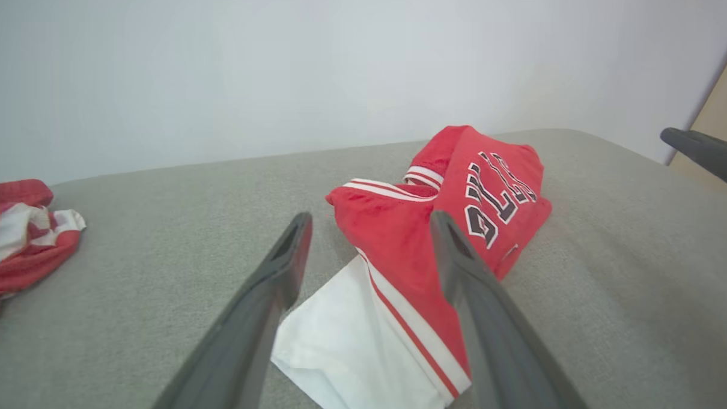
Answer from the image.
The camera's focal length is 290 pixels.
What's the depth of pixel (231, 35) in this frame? 518 mm
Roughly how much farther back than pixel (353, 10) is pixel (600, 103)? 288 mm
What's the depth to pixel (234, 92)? 562 mm
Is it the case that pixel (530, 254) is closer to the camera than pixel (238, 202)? yes
